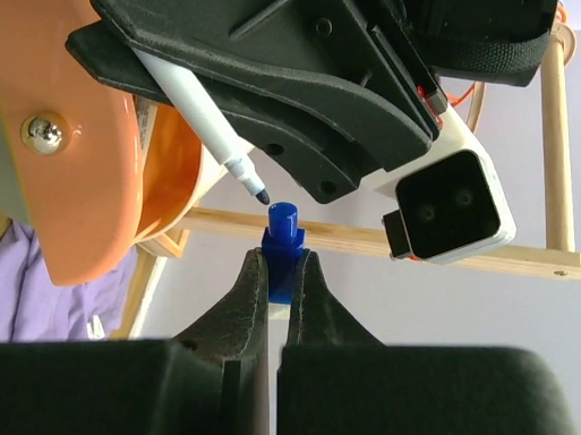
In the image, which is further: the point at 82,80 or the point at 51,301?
the point at 51,301

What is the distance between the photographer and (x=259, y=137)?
164 millimetres

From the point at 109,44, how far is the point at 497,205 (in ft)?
0.51

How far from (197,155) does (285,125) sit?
0.22 metres

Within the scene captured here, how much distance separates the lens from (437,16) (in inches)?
8.40

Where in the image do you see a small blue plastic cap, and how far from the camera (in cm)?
[280, 233], 13.5 cm

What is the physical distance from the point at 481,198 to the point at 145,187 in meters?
0.27

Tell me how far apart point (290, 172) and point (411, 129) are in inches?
2.09

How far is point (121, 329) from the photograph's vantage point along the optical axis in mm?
675

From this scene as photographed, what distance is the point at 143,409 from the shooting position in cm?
3.4

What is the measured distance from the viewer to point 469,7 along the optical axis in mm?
212

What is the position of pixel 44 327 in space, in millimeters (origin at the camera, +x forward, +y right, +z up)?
(477, -259, -116)

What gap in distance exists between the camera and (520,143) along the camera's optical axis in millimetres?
760

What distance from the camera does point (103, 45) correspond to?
4.40 inches

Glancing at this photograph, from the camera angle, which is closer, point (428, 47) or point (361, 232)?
point (428, 47)

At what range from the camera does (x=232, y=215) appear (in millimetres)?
560

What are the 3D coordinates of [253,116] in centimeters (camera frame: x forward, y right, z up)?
(15.1, -1.3, 3.4)
